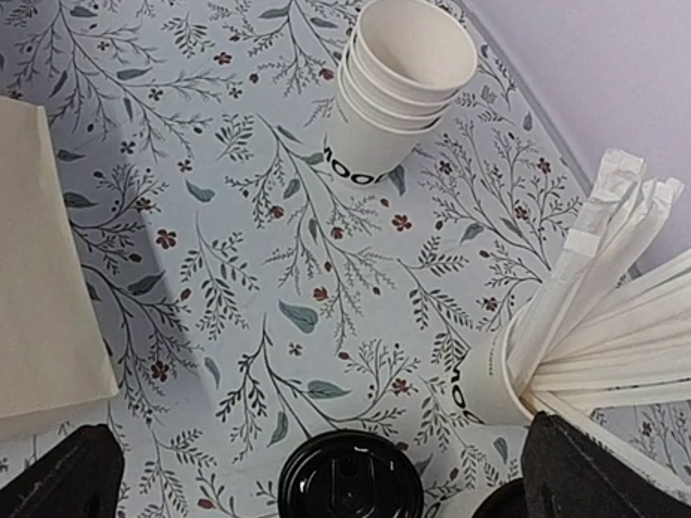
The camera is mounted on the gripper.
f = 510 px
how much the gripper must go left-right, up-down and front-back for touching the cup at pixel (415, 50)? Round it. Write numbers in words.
Eight centimetres right, three centimetres up, thirty-two centimetres forward.
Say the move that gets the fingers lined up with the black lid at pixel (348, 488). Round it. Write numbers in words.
Two centimetres right, twenty centimetres down.
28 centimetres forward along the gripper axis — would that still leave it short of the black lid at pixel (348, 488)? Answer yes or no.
No.
